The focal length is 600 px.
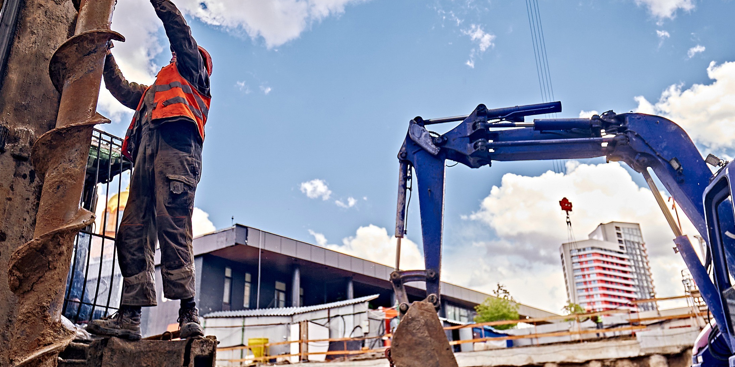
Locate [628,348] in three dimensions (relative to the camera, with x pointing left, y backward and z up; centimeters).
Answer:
(-383, -868, -243)

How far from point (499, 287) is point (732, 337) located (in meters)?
24.4

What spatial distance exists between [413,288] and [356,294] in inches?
129

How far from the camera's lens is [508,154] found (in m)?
6.90

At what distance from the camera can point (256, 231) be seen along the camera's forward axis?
21814 millimetres

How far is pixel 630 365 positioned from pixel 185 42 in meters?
7.66

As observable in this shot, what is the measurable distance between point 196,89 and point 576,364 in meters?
7.32

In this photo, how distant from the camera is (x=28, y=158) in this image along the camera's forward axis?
2.14 metres

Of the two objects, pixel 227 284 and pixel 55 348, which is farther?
pixel 227 284

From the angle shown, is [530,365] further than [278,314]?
No

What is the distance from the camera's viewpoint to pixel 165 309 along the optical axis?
21165mm

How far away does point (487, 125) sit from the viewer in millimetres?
6864

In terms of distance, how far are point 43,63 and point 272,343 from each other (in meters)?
10.2

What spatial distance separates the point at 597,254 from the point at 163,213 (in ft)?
205

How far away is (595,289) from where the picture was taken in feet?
185

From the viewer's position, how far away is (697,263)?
5973 millimetres

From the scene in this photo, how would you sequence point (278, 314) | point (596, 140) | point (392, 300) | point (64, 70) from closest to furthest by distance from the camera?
point (64, 70)
point (596, 140)
point (278, 314)
point (392, 300)

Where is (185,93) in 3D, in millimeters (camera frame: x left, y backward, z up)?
(1179, -3956, 578)

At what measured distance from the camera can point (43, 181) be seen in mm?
2037

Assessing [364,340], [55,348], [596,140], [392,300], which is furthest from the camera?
[392,300]

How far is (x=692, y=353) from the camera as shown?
23.5 feet

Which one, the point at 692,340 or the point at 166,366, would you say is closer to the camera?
the point at 166,366

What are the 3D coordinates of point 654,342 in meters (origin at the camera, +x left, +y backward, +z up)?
(-4.27, -8.81, -2.38)
